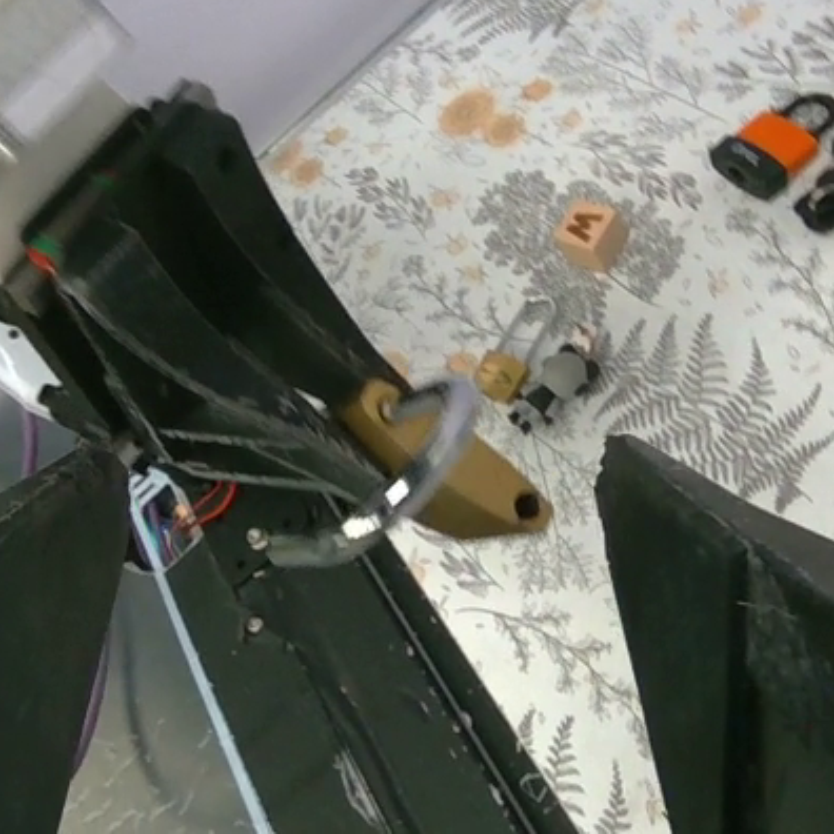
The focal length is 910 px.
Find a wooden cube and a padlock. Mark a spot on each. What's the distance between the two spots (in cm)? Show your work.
Wooden cube: pixel (590, 232), depth ≈ 54.1 cm
Padlock: pixel (763, 154), depth ≈ 51.6 cm
Offset across the image ≈ 10.2 cm
Depth offset = 54.1 - 51.6 = 2.5 cm
Straight-line distance = sqrt(offset across the image^2 + depth offset^2) = sqrt(10.2^2 + 2.5^2) = 10.5 cm
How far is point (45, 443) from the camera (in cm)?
74.2
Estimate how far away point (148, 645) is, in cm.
59.6
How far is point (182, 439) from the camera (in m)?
0.27
